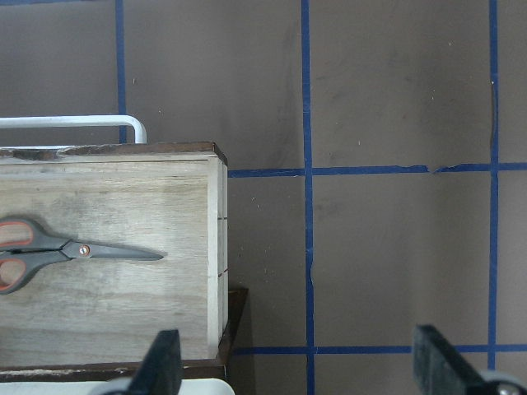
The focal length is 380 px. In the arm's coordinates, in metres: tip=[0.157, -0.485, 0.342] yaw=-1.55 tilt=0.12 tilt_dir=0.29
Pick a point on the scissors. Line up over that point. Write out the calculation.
Scissors: at (28, 248)
Going straight down, the gripper lands at: (285, 245)
Offset right in the picture ≈ -0.265 m
Offset up in the picture ≈ 0.016 m
Picture right, in the arm's axes = (cos(yaw), sin(yaw)) = (cos(-1.55), sin(-1.55)) = (0.021, -1.000)
Picture up, in the arm's axes = (-sin(yaw), cos(yaw)) = (1.000, 0.021)
Move = offset right × picture right + offset up × picture up = -0.265 × (0.021, -1.000) + 0.016 × (1.000, 0.021) = (0.010, 0.265) m
Target = tip + move = (0.157, -0.485) + (0.010, 0.265) = (0.167, -0.220) m
Length of the move = √(0.010² + 0.265²) = 0.265 m
Lined up before moving (within 0.02 m)? 0.265 ≥ 0.02, so no
